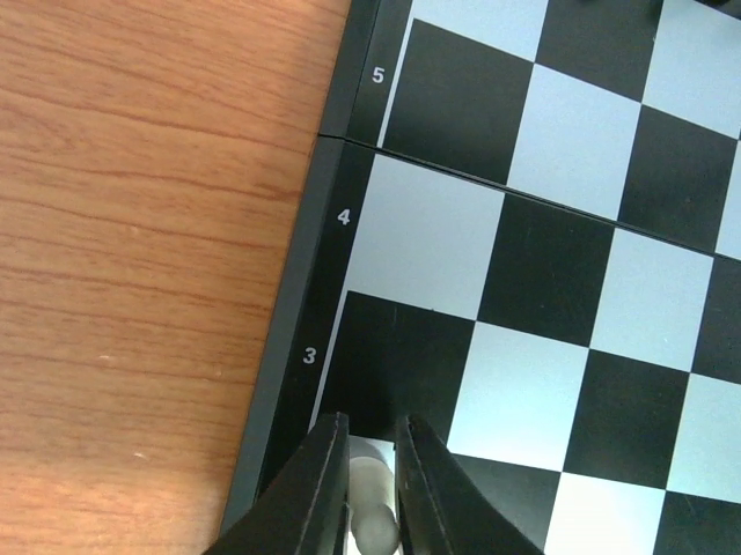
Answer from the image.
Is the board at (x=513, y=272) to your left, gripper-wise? No.
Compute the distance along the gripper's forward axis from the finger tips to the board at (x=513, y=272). About 29 millimetres.
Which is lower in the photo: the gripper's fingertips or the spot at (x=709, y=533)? The spot at (x=709, y=533).
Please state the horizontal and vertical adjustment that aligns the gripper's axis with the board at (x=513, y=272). Right: 34 millimetres, up: 27 millimetres.
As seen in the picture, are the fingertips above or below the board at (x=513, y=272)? Below.
